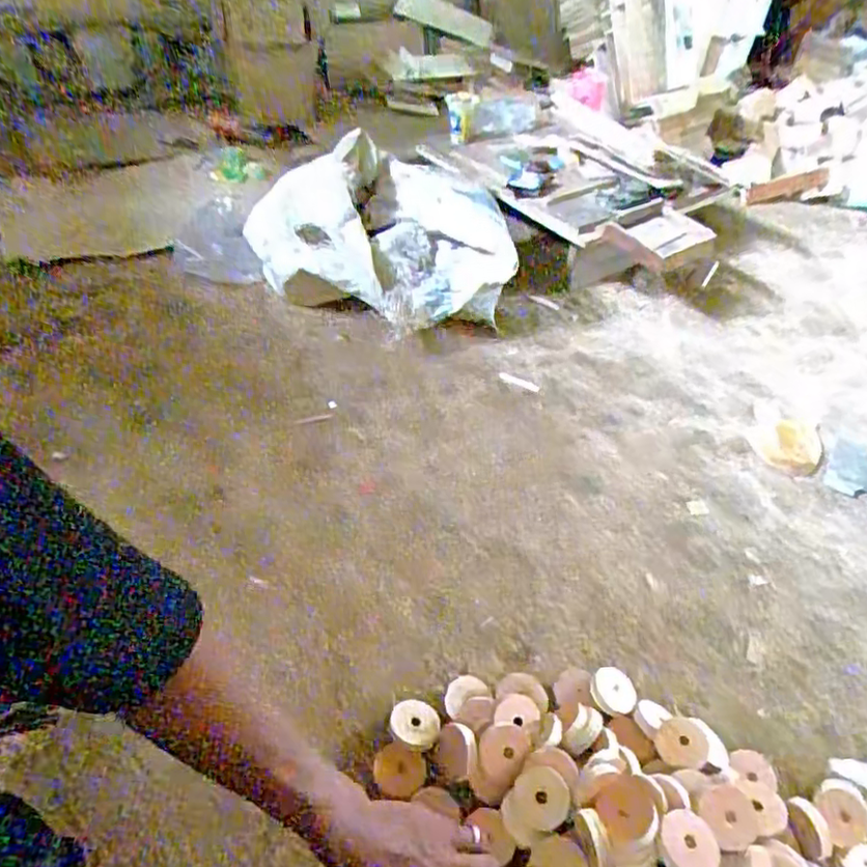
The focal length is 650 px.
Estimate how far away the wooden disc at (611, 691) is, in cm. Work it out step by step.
Endpoints: (614, 666), (614, 717)
Physical size ≈ 5.4 cm
Apparent size = 717 - 666 = 51 px
Distance from the camera = focal length × physical size / apparent size = 650 × 5.4 / 51 = 68.8 cm
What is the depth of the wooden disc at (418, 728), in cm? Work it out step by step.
Endpoints: (416, 699), (416, 749)
Physical size ≈ 5.1 cm
Apparent size = 749 - 699 = 50 px
Distance from the camera = focal length × physical size / apparent size = 650 × 5.1 / 50 = 66.3 cm
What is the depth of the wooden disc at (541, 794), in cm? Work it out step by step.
Endpoints: (541, 765), (541, 831)
Physical size ≈ 6.0 cm
Apparent size = 831 - 765 = 66 px
Distance from the camera = focal length × physical size / apparent size = 650 × 6.0 / 66 = 59.1 cm
